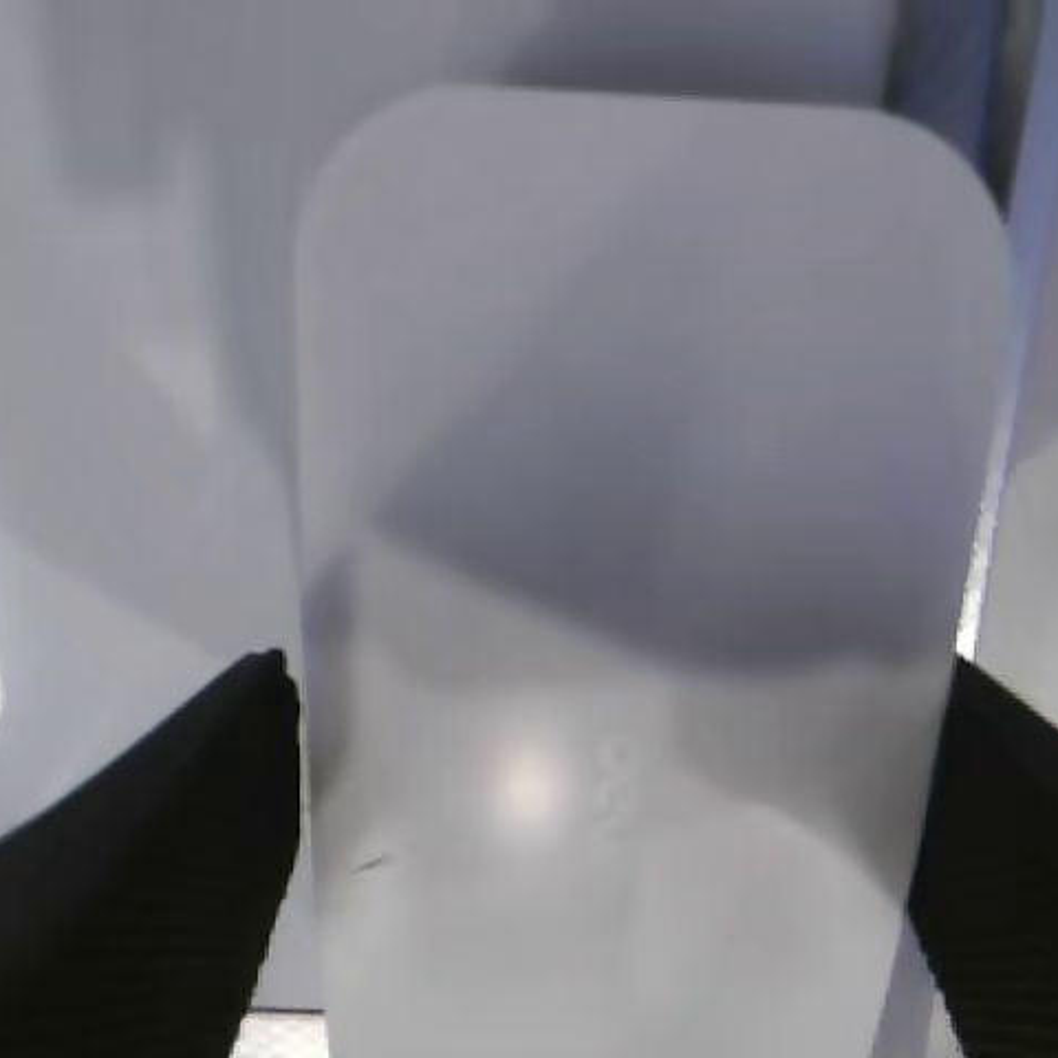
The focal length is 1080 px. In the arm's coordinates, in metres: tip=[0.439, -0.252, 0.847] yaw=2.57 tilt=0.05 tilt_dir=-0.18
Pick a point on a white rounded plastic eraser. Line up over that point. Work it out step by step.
White rounded plastic eraser: at (638, 554)
Going straight down, the gripper lands at: (587, 715)
Error right in the image: about 0.005 m
Error up in the image: about 0.028 m
Image right, in the arm's axes = (cos(yaw), sin(yaw)) = (cos(2.57), sin(2.57)) = (-0.841, 0.541)
Image up, in the arm's axes = (-sin(yaw), cos(yaw)) = (-0.541, -0.841)
Move = error right * image right + error up * image up = 0.005 * (-0.841, 0.541) + 0.028 * (-0.541, -0.841) = (-0.019, -0.021) m
New position = tip + move = (0.439, -0.252) + (-0.019, -0.021) = (0.420, -0.273) m
Length of the move = sqrt((-0.019)^2 + (-0.021)^2) = 0.028 m
Lined up before the move (within 0.02 m)? 0.028 >= 0.02, so no
